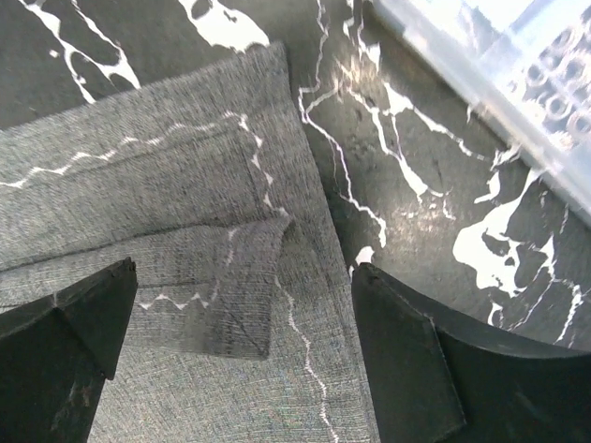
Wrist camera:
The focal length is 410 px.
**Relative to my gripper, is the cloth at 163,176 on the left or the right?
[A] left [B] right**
[A] left

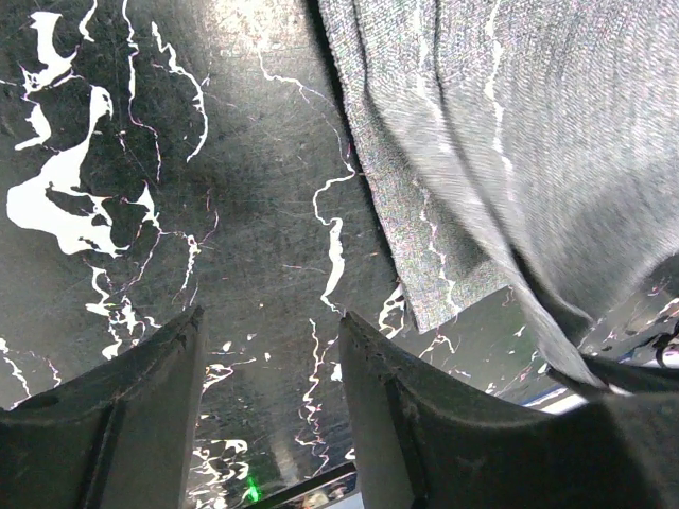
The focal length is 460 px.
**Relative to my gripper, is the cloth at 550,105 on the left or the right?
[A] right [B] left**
[A] right

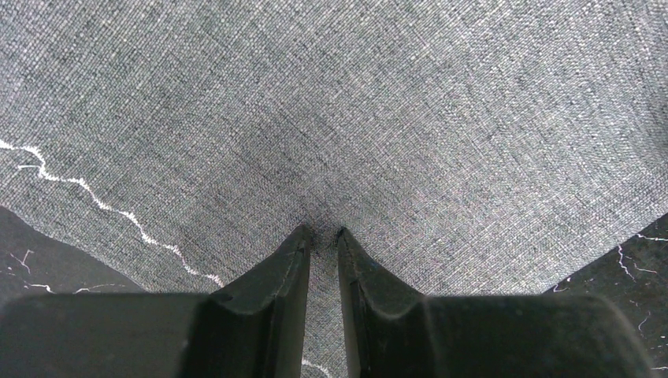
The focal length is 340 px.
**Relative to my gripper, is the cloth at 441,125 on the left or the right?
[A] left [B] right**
[B] right

